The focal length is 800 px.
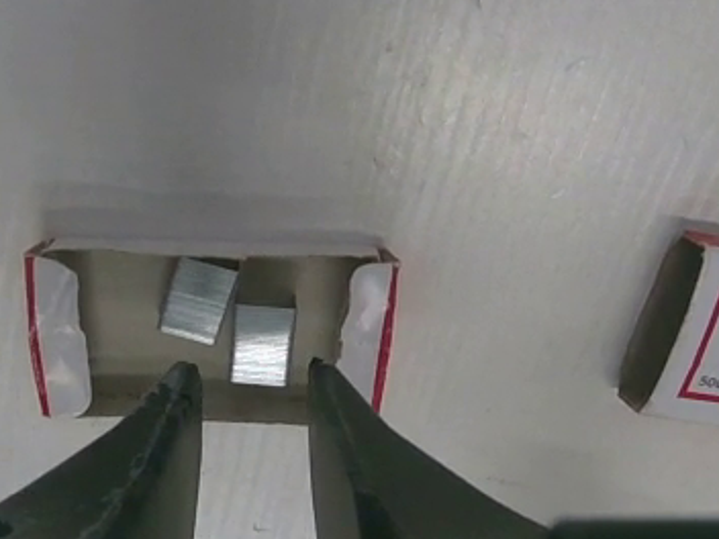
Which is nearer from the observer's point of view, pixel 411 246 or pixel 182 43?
pixel 182 43

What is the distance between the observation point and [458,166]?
0.161 m

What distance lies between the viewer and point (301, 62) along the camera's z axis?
14.9cm

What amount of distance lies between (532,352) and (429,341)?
2.3cm

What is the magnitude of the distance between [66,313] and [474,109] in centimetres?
9.0

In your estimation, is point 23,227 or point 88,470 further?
point 23,227

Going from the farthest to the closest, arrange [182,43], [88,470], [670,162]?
[670,162], [182,43], [88,470]

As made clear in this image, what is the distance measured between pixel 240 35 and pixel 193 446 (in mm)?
75

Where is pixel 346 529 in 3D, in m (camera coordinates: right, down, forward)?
(-0.002, 0.028, 0.085)

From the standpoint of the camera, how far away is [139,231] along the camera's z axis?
6.27 inches

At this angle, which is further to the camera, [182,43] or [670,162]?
[670,162]

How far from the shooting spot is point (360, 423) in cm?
11.1

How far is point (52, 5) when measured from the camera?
14.0 cm

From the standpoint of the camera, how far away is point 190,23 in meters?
0.144

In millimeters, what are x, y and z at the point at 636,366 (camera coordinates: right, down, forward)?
(60, 21, 182)

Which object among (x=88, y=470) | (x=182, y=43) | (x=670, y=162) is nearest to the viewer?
(x=88, y=470)

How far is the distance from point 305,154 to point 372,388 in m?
0.051

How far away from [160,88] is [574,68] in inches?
3.09

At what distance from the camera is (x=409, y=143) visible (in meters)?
0.158

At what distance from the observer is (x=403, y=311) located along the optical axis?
0.565 ft

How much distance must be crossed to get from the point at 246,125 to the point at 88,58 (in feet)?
0.105

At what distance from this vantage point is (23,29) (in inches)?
5.55

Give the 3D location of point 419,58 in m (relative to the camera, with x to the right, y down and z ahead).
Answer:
(0.011, -0.039, 0.152)
